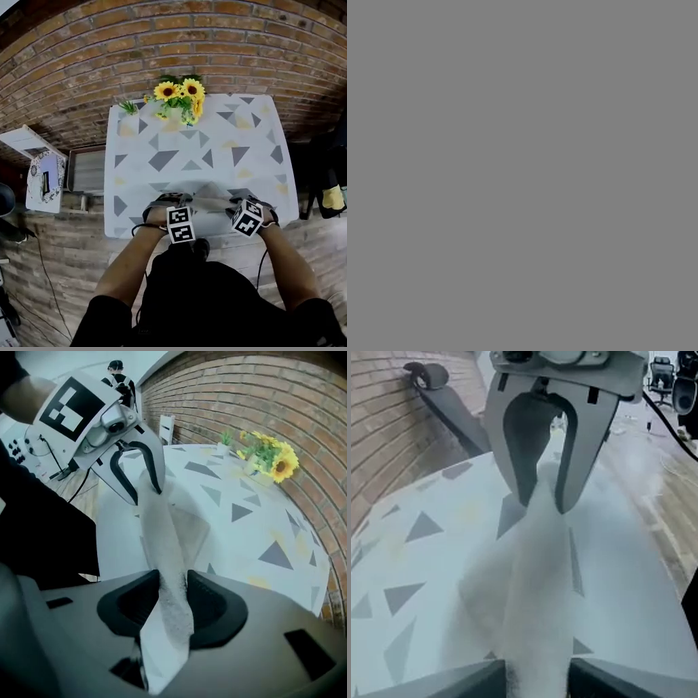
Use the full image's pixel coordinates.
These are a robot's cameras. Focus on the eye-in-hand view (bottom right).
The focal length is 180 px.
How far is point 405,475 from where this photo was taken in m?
0.665

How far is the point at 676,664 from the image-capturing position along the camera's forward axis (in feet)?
0.238

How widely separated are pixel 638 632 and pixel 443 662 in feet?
0.516

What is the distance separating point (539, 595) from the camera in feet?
0.377

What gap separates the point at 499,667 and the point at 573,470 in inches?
5.53

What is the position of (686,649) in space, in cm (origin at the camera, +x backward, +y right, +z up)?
(-7.7, 11.2, -7.9)

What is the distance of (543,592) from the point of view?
0.116 metres

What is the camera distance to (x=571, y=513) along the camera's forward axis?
20.6 cm

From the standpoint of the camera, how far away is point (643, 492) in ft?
4.488

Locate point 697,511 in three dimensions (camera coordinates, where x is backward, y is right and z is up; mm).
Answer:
(-1074, 1280, 174)

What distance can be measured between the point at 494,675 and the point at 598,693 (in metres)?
0.049

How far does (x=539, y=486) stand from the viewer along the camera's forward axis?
18.0 centimetres

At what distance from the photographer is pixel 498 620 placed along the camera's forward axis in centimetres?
13.5

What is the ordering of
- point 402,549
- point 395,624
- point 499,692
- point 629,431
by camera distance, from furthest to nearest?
point 629,431
point 402,549
point 395,624
point 499,692

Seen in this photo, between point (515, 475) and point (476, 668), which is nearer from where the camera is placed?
point (476, 668)

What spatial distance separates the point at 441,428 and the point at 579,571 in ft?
3.805

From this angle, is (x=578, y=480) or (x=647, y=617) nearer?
(x=647, y=617)

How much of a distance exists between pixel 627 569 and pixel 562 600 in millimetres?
66

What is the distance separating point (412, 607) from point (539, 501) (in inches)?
6.92

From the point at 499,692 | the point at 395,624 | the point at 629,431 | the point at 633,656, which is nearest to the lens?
the point at 499,692

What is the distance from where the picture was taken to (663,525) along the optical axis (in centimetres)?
108.6

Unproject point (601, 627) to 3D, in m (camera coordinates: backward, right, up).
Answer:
(-0.108, 0.055, -0.071)

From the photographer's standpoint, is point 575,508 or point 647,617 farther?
point 575,508
